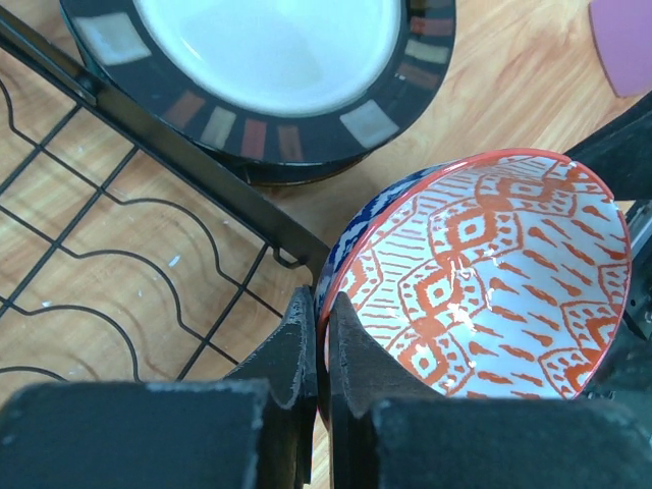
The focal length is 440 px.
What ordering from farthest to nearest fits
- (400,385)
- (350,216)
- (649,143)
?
(350,216), (649,143), (400,385)

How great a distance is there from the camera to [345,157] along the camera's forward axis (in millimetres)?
241

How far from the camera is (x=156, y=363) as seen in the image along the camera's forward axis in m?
0.251

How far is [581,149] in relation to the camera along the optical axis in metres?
0.155

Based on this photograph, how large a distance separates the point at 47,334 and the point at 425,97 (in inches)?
9.91

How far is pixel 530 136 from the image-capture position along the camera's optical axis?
14.24 inches

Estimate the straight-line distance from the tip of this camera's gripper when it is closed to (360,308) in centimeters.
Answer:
2.4

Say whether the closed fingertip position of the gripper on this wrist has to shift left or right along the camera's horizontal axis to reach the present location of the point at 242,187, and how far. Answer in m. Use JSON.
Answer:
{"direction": "left", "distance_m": 0.040}

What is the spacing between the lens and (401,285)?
175 millimetres

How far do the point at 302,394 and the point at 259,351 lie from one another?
0.027 m

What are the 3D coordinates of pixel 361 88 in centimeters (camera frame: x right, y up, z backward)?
(2.1, 9.3, -26.2)

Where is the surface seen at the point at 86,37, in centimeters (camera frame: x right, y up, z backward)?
(-11.4, 9.8, -20.8)

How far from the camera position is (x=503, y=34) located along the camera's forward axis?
368 millimetres

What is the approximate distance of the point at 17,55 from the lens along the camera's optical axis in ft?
0.735

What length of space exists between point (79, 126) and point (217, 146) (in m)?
0.097

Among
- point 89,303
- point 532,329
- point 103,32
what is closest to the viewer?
point 532,329

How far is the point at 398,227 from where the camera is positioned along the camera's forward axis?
0.536ft

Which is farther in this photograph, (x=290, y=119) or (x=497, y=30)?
(x=497, y=30)

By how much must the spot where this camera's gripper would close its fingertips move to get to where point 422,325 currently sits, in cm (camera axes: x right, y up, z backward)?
(4.0, -1.4, -3.1)

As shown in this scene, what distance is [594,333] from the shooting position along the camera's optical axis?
0.164 meters

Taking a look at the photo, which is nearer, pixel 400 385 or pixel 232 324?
pixel 400 385

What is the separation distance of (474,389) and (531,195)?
8.0cm

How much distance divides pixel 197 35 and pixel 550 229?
20.3 cm

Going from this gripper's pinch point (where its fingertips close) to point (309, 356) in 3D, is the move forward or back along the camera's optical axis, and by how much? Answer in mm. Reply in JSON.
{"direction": "back", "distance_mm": 57}

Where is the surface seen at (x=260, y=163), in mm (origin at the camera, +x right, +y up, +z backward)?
(-34, 42, -227)

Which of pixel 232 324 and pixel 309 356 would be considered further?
pixel 232 324

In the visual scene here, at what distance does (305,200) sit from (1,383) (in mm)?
197
